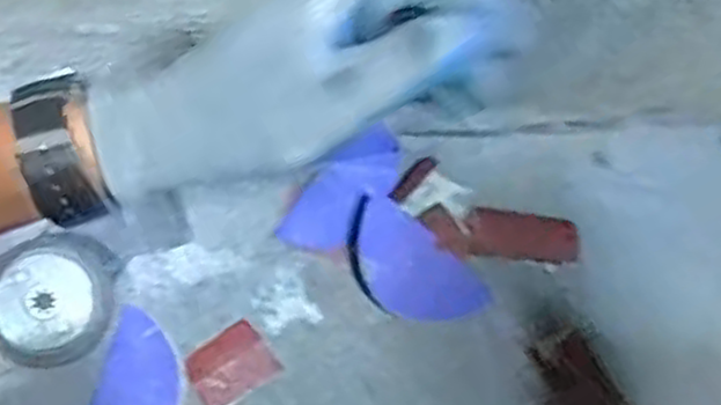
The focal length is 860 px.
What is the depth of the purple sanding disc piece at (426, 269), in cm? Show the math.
Edge pixels: (362, 197), (484, 307)
Real size ≈ 14.4 cm
Size in pixels = √((484 − 362)² + (307 − 197)²) = 164 px
Distance = focal length × real size / size in pixels = 860 × 14.4 / 164 = 75.5 cm
